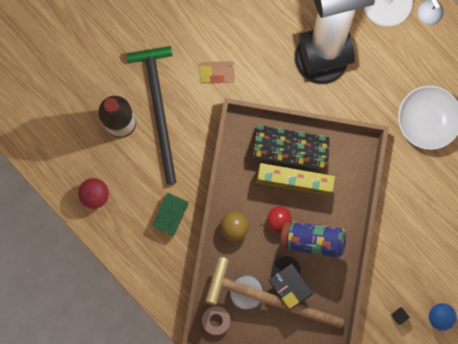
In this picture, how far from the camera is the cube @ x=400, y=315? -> about 2.72 m
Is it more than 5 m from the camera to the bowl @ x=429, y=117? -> no
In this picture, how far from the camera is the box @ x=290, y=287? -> about 2.68 m
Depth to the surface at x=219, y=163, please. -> about 2.77 m
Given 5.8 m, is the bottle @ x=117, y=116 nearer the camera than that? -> yes
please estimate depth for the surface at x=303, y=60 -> about 2.76 m
